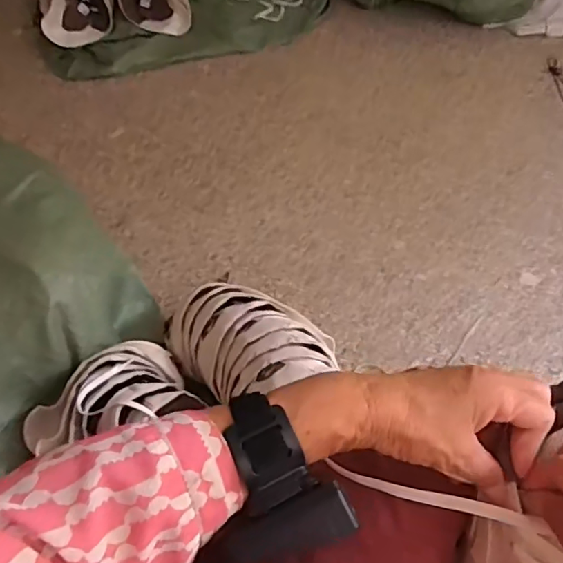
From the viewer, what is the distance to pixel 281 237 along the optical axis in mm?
1123

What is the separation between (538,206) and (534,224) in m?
0.060

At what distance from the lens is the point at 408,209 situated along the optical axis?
1.149 m

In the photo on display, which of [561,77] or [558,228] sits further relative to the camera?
[561,77]

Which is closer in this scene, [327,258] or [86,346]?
[86,346]

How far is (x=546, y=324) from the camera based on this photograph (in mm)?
936

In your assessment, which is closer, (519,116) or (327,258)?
(327,258)

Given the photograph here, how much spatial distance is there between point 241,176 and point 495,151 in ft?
1.910

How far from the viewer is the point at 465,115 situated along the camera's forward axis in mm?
1310

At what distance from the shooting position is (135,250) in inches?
44.56

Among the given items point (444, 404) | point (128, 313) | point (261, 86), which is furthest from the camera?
point (261, 86)

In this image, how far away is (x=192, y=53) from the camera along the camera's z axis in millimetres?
1555

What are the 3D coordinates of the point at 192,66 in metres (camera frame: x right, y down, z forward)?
(-0.229, -0.560, 1.498)

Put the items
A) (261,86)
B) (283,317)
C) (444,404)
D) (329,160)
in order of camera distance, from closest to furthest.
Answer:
(444,404) → (283,317) → (329,160) → (261,86)

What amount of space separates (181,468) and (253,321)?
54.1 cm

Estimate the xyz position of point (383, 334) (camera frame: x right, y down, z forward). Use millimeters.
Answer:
(184, 95, 969)

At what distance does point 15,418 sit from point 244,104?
924 mm

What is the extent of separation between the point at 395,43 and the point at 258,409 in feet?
4.747

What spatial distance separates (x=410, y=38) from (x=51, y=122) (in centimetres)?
95.9

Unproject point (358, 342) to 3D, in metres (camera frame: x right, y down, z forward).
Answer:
(0.137, 0.108, 0.961)

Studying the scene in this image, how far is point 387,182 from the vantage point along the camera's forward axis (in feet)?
3.932

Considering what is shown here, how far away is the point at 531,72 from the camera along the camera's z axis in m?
1.390

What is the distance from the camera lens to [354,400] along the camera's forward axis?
0.309 metres
